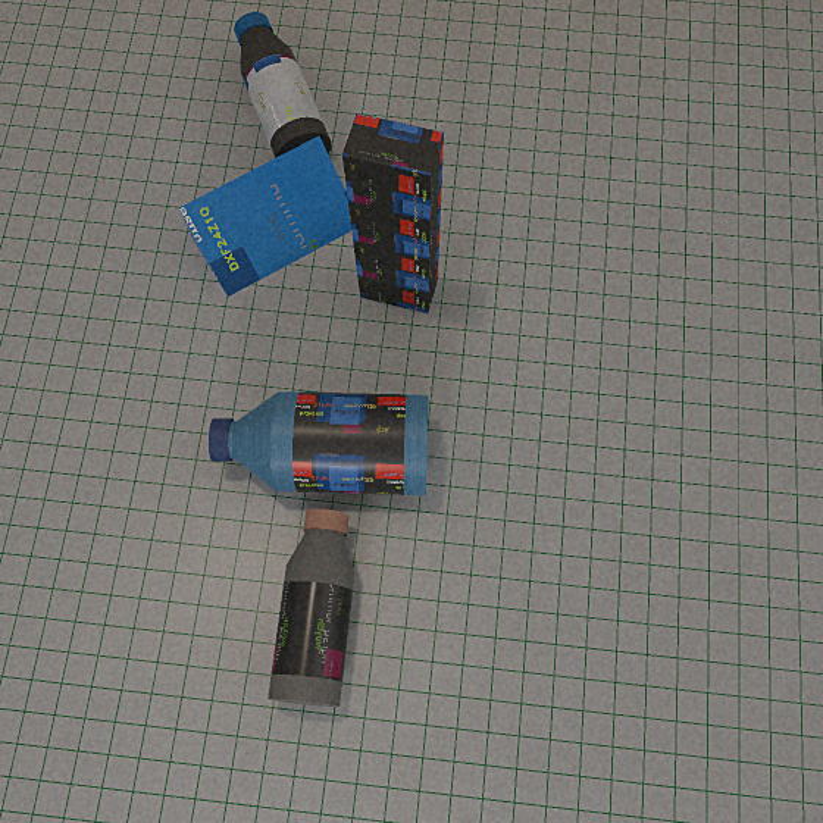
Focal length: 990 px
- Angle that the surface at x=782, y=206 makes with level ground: 0 degrees
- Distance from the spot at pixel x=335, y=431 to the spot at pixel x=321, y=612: 4.6 inches
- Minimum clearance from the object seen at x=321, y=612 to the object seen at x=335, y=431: 0.5 inches
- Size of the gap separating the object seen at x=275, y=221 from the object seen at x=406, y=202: 1.3 inches
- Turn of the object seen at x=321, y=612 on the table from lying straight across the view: 85 degrees
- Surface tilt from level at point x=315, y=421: 7 degrees
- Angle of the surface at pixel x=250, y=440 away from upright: 50 degrees
